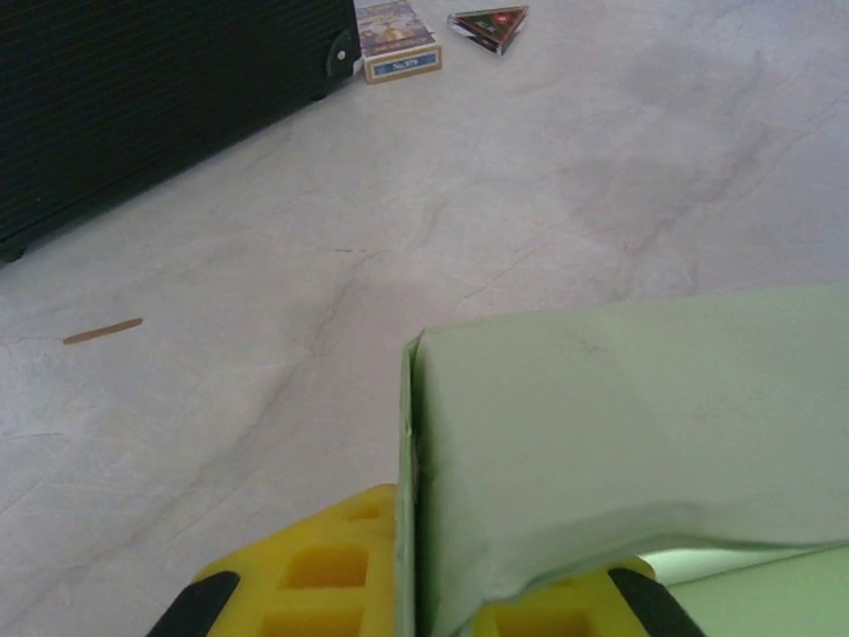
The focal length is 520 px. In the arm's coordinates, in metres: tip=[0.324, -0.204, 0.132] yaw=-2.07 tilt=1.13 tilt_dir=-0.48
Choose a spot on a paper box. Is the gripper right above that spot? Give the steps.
Paper box: pixel (581, 438)
Where the gripper would land: (437, 624)
Offset right in the picture ≈ 0.025 m
Offset up in the picture ≈ 0.004 m
Picture right, in the arm's axes = (cos(yaw), sin(yaw)) = (cos(-2.07), sin(-2.07)) = (-0.479, -0.878)
Picture up, in the arm's axes = (-sin(yaw), cos(yaw)) = (0.878, -0.479)
Move = offset right · picture right + offset up · picture up = 0.025 · (-0.479, -0.878) + 0.004 · (0.878, -0.479) = (-0.008, -0.024) m
Goal = tip + move = (0.324, -0.204) + (-0.008, -0.024) = (0.316, -0.228) m
Length of the move = √((-0.008)² + (-0.024)²) = 0.025 m
Lined up (within 0.02 m)? 0.025 ≥ 0.02, so no
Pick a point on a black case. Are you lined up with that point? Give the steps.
Black case: pixel (122, 92)
Where the gripper would land: (437, 624)
Offset right in the picture ≈ -0.162 m
Offset up in the picture ≈ 0.242 m
Picture right, in the arm's axes = (cos(yaw), sin(yaw)) = (cos(-2.07), sin(-2.07)) = (-0.479, -0.878)
Picture up, in the arm's axes = (-sin(yaw), cos(yaw)) = (0.878, -0.479)
Move = offset right · picture right + offset up · picture up = -0.162 · (-0.479, -0.878) + 0.242 · (0.878, -0.479) = (0.290, 0.026) m
Goal = tip + move = (0.324, -0.204) + (0.290, 0.026) = (0.614, -0.178) m
Length of the move = √(0.290² + 0.026²) = 0.291 m
Lined up (within 0.02 m)? 0.291 ≥ 0.02, so no
